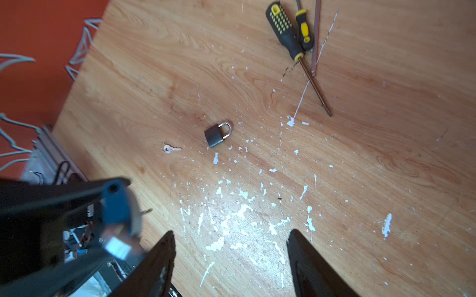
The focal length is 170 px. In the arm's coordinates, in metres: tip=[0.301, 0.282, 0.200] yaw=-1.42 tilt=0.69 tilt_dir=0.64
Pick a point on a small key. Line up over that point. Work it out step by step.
Small key: pixel (171, 148)
Where the gripper would land: (272, 192)
Offset right in the image ≈ -0.198 m
Offset up in the image ≈ 0.071 m
Image right, in the arm's axes = (cos(yaw), sin(yaw)) = (cos(-1.42), sin(-1.42)) = (0.150, -0.989)
Image up, in the arm's axes = (-sin(yaw), cos(yaw)) = (0.989, 0.150)
Move = offset right · image right + offset up · image up = -0.198 · (0.150, -0.989) + 0.071 · (0.989, 0.150) = (0.041, 0.206) m
New position = tip + move = (0.301, 0.282) + (0.041, 0.206) = (0.342, 0.488) m
Length of the move = √(0.041² + 0.206²) = 0.210 m
Already lined up (within 0.02 m)? 0.210 ≥ 0.02, so no
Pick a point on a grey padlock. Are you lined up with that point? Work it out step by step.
Grey padlock: pixel (215, 135)
Where the gripper would land: (272, 192)
Offset right in the image ≈ -0.095 m
Offset up in the image ≈ 0.089 m
Image right, in the arm's axes = (cos(yaw), sin(yaw)) = (cos(-1.42), sin(-1.42)) = (0.150, -0.989)
Image up, in the arm's axes = (-sin(yaw), cos(yaw)) = (0.989, 0.150)
Move = offset right · image right + offset up · image up = -0.095 · (0.150, -0.989) + 0.089 · (0.989, 0.150) = (0.074, 0.107) m
New position = tip + move = (0.301, 0.282) + (0.074, 0.107) = (0.375, 0.389) m
Length of the move = √(0.074² + 0.107²) = 0.130 m
Lined up (within 0.02 m)? 0.130 ≥ 0.02, so no
